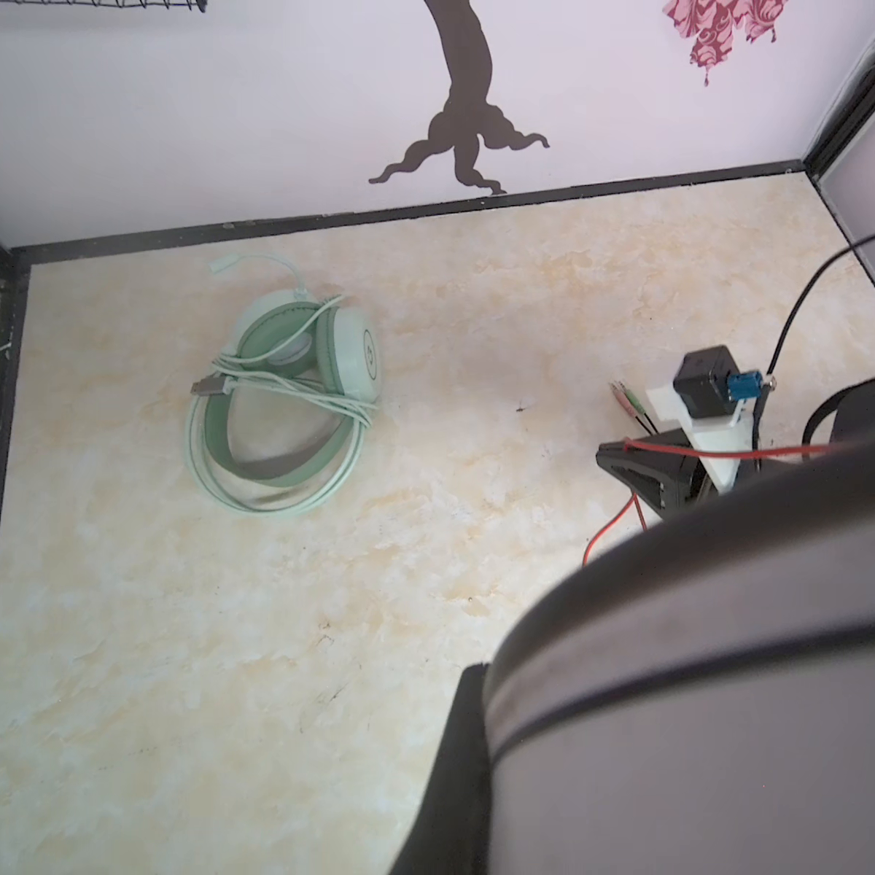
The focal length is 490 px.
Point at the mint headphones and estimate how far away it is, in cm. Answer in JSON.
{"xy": [296, 335], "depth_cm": 49.5}
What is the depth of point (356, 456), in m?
0.52
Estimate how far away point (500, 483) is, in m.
0.55
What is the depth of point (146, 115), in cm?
52.2
